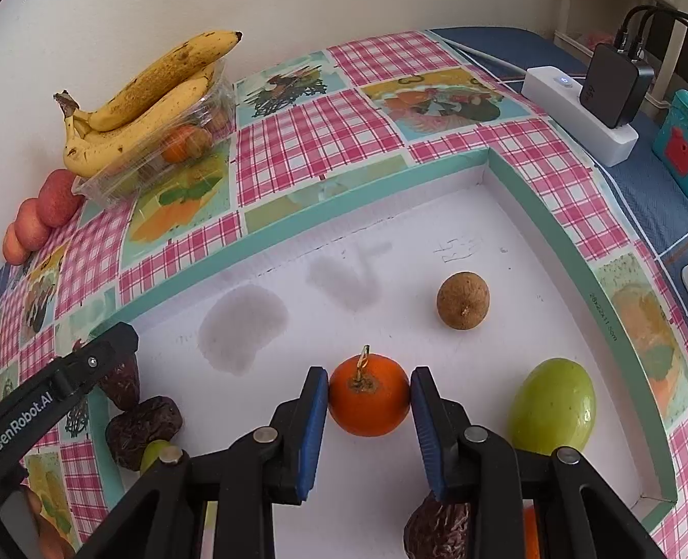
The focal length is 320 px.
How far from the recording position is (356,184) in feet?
0.630

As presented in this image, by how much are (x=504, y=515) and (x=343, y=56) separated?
0.400 metres

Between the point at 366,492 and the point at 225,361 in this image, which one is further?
the point at 225,361

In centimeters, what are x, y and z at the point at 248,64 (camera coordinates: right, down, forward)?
(-12.4, -26.9, 31.4)

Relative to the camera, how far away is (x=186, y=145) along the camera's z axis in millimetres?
241

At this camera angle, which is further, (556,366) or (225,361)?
(225,361)

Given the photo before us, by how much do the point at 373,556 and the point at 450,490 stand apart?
93 mm

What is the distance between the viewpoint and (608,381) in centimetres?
11.0

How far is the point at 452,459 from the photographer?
0.065 metres

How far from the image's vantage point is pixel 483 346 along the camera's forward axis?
0.451 ft

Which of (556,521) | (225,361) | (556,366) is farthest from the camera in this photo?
(225,361)

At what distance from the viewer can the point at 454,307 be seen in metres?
0.130

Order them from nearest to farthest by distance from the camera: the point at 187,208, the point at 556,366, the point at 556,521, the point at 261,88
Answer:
1. the point at 556,521
2. the point at 556,366
3. the point at 187,208
4. the point at 261,88

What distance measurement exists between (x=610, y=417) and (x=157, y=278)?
295mm

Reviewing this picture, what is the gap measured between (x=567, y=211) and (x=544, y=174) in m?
0.029

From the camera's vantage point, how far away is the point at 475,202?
17.2 centimetres

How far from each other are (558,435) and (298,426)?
92 mm

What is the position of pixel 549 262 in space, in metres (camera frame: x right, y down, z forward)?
(0.108, -0.010, 0.141)

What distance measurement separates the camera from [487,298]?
0.128 m

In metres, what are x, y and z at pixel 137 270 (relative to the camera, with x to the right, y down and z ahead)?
(-0.161, -0.009, 0.206)

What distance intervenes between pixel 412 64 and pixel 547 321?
0.930 ft

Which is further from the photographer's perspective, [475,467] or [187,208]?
[187,208]

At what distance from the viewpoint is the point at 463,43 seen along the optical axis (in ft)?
0.920
